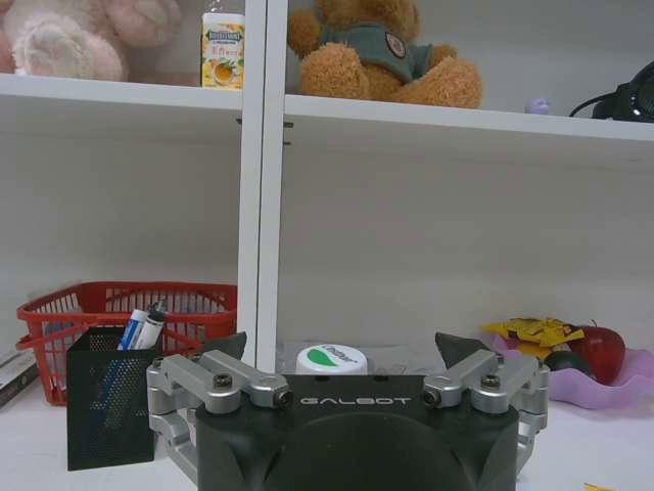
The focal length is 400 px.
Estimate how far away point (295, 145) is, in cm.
58.5
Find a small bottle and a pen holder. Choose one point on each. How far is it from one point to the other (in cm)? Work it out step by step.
Small bottle: at (223, 17), depth ≈ 38.5 cm
Pen holder: at (109, 434), depth ≈ 35.6 cm
Gap in the image plane ≈ 40.2 cm
Depth gap = 38.5 - 35.6 = 2.9 cm
Distance = √(gap in the image plane² + depth gap²) = √(40.2² + 2.9²) = 40.3 cm
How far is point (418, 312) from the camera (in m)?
0.656
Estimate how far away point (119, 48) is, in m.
0.474
